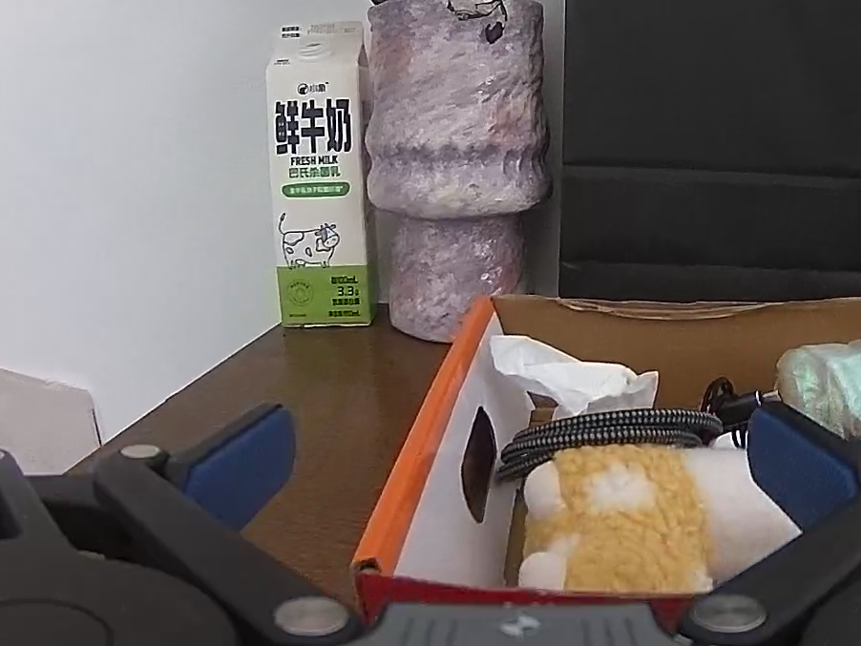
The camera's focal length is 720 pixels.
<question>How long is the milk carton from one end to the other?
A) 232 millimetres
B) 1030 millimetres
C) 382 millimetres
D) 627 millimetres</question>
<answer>A</answer>
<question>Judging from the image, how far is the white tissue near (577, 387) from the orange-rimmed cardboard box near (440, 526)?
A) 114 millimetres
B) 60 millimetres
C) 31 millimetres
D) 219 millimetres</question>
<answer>A</answer>
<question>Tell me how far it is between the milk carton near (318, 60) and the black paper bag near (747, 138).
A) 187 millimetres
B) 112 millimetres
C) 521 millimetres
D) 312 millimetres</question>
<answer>D</answer>
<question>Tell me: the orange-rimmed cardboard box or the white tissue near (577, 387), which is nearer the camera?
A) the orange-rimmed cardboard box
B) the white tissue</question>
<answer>A</answer>
